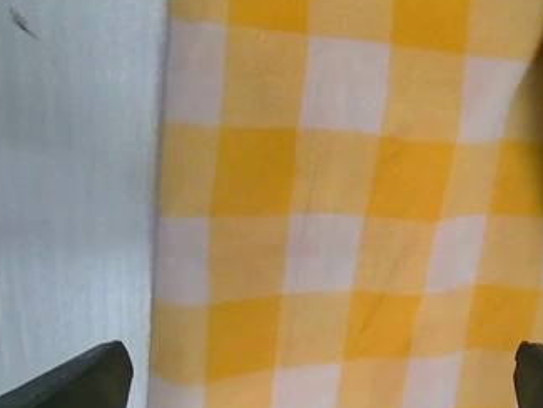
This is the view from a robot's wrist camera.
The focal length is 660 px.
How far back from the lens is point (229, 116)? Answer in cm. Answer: 18 centimeters
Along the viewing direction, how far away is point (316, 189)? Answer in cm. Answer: 20 centimeters
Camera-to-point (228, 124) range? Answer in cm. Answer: 18 centimeters
